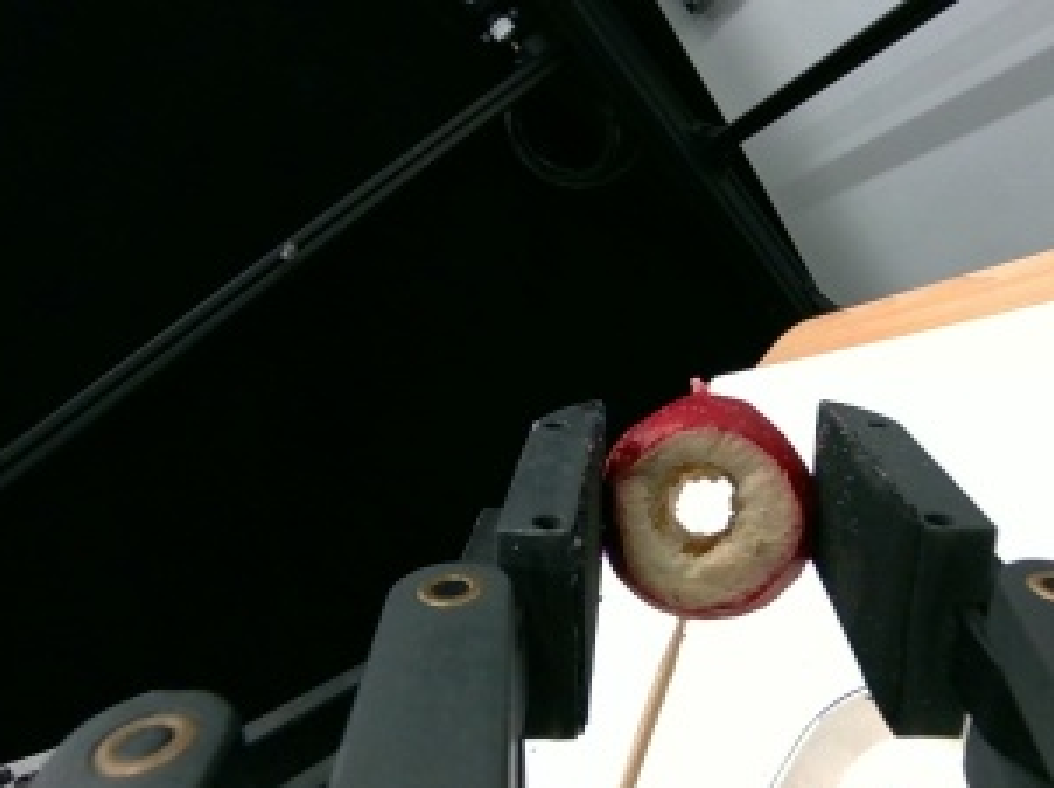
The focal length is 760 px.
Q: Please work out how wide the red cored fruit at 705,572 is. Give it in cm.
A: 2.6 cm
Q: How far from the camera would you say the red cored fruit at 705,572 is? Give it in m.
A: 0.088 m
